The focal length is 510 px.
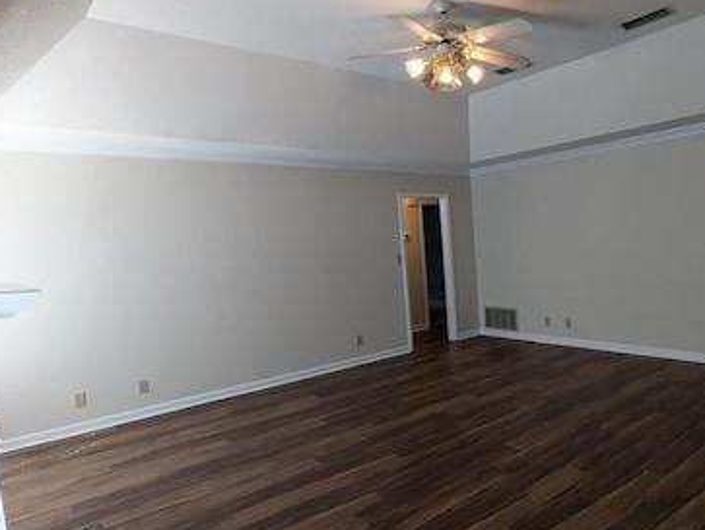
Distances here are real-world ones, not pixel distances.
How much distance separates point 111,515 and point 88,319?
2002 millimetres

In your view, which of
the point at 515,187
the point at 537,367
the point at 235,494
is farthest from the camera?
the point at 515,187

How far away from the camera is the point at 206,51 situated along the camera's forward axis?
4392mm

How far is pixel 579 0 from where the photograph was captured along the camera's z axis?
11.4 ft

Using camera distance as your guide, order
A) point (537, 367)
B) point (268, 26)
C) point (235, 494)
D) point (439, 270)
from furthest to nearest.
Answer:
point (439, 270)
point (537, 367)
point (268, 26)
point (235, 494)

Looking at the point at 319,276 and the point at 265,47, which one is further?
the point at 319,276

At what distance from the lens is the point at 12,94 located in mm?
3920

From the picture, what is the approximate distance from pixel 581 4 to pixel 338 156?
268cm

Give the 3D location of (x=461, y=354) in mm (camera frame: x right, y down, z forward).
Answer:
(1325, 1072, 5940)

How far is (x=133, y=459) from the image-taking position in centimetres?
389

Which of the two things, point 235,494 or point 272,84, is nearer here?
point 235,494

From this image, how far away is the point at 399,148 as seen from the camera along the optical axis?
553 cm

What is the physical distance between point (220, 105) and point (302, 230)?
153cm

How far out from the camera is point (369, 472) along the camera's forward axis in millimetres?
3089

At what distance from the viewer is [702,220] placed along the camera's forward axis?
14.5ft

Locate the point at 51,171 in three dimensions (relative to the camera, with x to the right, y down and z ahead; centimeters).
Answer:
(-224, -70, 458)

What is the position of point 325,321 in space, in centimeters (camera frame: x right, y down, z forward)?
(-24, 63, 572)

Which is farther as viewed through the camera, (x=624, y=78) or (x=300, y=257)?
(x=300, y=257)

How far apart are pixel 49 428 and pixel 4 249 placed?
4.59 feet

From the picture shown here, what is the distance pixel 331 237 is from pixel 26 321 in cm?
268

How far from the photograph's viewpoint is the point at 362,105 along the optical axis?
519 centimetres

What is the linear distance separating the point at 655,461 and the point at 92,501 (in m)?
3.30

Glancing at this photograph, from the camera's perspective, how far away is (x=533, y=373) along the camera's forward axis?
475 centimetres
